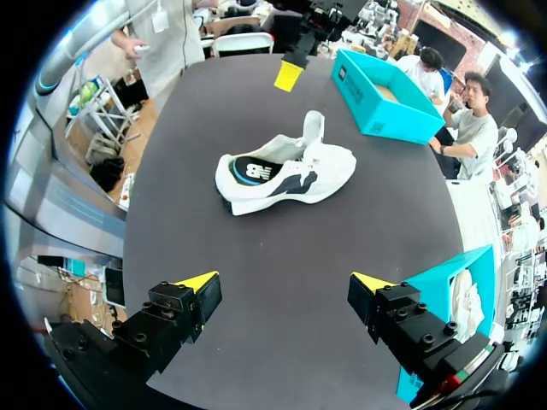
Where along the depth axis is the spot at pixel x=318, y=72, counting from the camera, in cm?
58.1 cm
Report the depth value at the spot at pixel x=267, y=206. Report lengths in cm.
35.2 cm
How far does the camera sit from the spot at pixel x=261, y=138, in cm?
42.1 cm
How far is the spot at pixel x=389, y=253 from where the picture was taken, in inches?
13.6 in
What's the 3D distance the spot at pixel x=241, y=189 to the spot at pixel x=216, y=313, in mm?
234 mm
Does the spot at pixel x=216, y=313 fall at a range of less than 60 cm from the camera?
yes
